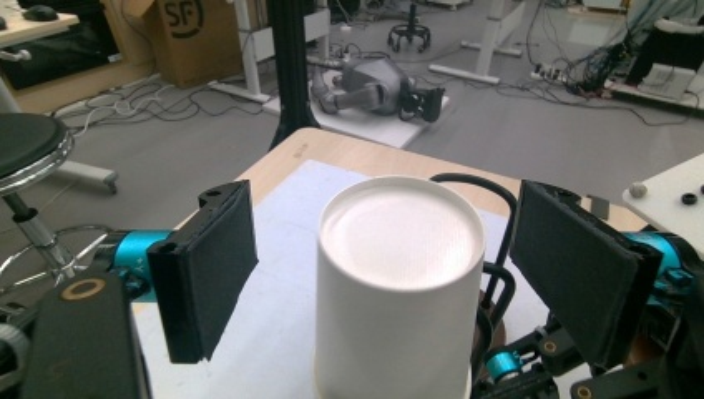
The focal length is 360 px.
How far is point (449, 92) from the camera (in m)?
2.274
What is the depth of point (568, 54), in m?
2.867
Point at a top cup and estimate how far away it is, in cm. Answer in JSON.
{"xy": [400, 281], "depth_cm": 11.2}
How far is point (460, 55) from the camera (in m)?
2.867
